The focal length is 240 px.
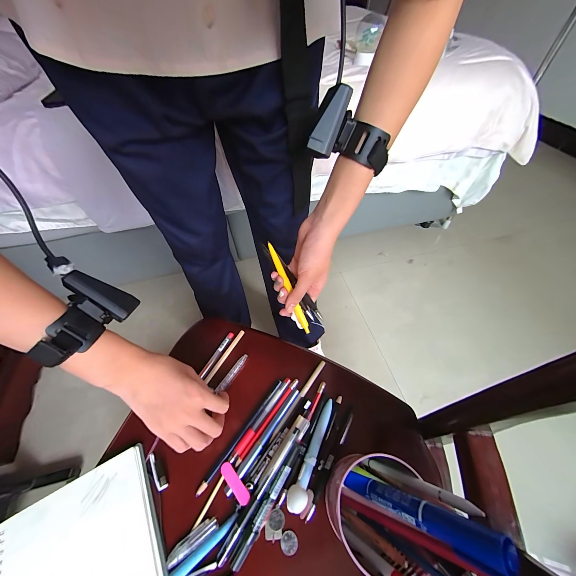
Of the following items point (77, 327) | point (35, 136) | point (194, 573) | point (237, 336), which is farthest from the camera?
point (35, 136)

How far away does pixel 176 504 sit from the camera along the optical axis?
0.284 metres

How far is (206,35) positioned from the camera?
256 millimetres

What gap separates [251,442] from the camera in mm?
311

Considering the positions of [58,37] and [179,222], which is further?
[179,222]

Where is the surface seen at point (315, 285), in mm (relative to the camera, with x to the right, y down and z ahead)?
(37, -3, 329)

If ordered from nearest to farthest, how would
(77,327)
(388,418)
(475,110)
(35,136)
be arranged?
(77,327)
(388,418)
(35,136)
(475,110)

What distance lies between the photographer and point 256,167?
38.8cm

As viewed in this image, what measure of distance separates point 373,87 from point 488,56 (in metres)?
0.713

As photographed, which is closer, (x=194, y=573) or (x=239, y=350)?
(x=194, y=573)

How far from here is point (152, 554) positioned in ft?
0.832

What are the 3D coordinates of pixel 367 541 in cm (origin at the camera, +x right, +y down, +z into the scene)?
(7.2, 23.1, 22.1)

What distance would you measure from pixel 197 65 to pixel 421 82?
0.241m

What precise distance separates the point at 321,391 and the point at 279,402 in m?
0.061

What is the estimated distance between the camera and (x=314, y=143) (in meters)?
0.267

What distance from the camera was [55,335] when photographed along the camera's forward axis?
207 millimetres

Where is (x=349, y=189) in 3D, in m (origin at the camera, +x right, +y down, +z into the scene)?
(0.072, -0.115, 0.282)

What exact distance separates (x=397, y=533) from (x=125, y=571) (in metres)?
0.273

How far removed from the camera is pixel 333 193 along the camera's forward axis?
288mm

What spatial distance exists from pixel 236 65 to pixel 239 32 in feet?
0.090

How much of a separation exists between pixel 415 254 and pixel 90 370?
1.100m

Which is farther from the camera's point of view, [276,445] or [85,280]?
[276,445]

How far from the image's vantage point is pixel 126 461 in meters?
0.299
